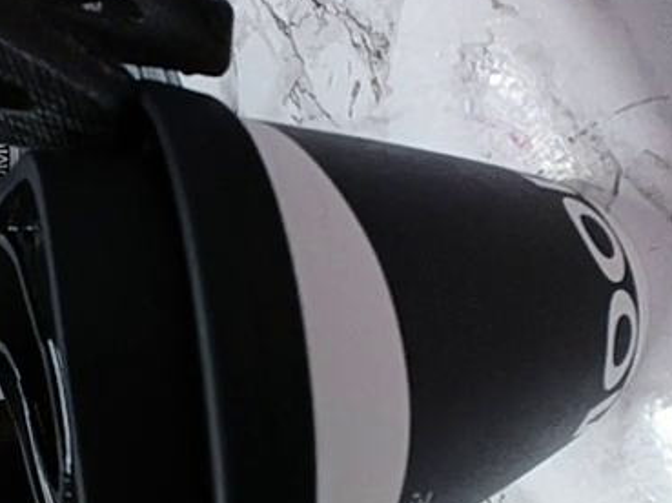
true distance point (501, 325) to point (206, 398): 5 centimeters
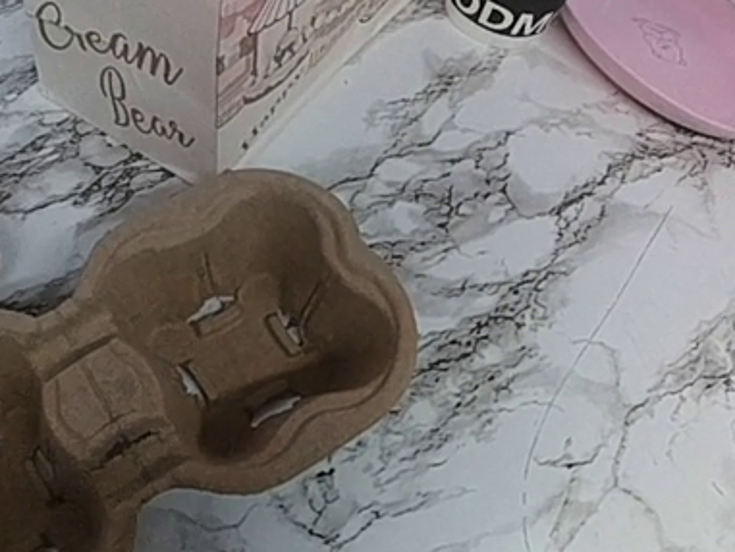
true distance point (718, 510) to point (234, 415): 22 centimeters
